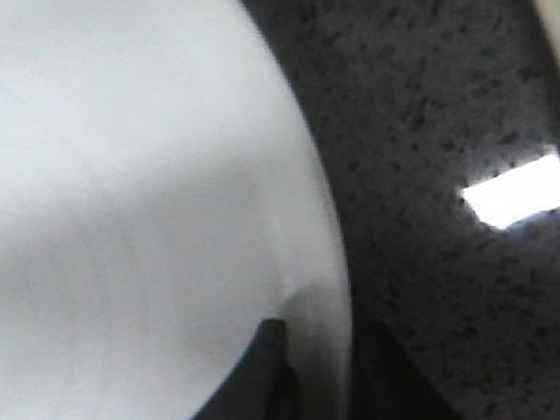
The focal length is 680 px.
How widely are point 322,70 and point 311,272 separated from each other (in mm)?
37

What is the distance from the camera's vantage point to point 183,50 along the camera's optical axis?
125mm

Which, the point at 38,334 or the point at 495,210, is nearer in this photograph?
the point at 495,210

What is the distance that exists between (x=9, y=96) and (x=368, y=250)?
0.073 meters

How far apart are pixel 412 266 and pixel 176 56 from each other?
2.24 inches

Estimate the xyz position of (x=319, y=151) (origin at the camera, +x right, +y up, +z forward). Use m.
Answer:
(0.007, 0.010, 0.121)

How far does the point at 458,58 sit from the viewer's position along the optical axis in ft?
0.369

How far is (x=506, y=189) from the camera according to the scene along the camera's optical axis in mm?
115

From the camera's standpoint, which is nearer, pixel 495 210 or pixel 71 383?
pixel 495 210

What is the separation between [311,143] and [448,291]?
1.42 inches

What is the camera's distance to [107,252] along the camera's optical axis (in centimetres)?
13.5

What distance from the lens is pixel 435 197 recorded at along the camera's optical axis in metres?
0.117

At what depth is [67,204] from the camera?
5.28 inches

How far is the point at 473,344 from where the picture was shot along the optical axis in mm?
120

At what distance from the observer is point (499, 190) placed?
11.5 centimetres

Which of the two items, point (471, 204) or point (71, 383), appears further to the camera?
point (71, 383)

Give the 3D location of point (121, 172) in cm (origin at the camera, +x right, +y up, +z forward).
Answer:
(-3.0, 0.7, 13.1)

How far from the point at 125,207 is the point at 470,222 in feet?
0.212

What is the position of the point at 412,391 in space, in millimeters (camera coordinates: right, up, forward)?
(19, -26, 95)

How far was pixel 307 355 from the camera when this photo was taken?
12.9cm

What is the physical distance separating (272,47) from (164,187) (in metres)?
0.033
